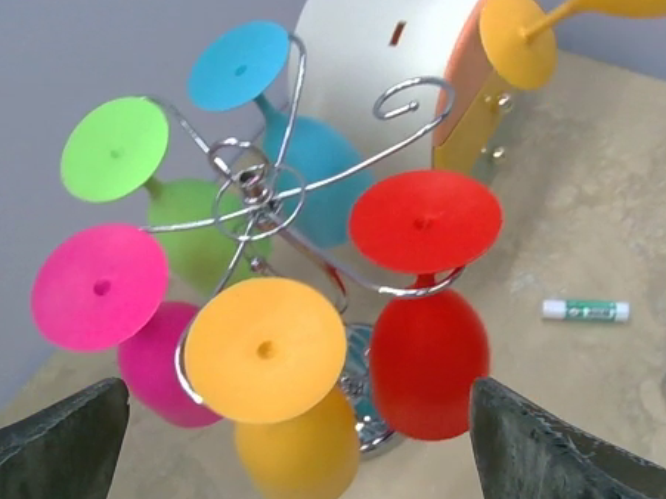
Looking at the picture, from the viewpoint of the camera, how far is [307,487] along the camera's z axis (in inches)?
13.55

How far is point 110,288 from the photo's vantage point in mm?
304

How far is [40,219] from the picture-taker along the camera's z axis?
63.5 centimetres

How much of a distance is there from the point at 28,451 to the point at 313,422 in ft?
0.775

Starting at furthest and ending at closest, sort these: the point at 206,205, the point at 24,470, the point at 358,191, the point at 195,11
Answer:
the point at 195,11, the point at 358,191, the point at 206,205, the point at 24,470

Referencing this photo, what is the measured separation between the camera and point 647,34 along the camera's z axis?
29.34 inches

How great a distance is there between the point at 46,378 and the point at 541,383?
57.0 centimetres

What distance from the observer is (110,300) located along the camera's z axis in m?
0.300

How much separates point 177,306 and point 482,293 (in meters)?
0.366

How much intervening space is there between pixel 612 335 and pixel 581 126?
28.8cm

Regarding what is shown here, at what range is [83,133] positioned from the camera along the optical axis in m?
0.371

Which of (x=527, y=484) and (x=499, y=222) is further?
(x=499, y=222)

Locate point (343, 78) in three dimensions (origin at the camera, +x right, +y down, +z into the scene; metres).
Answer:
(0.010, -0.158, 0.548)

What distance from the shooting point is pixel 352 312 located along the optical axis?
2.133ft

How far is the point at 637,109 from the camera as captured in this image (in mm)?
728

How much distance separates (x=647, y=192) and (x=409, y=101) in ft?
1.083

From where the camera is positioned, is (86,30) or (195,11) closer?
(86,30)

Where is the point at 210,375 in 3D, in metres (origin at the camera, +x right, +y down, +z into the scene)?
(-0.055, 0.057, 0.256)

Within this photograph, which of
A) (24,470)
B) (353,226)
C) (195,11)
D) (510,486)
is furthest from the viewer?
(195,11)

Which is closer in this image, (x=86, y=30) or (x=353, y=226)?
(x=353, y=226)

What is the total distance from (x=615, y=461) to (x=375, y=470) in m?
0.494

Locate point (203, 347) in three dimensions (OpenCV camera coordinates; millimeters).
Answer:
(-60, 46, 264)

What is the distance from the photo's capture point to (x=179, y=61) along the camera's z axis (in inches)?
27.79
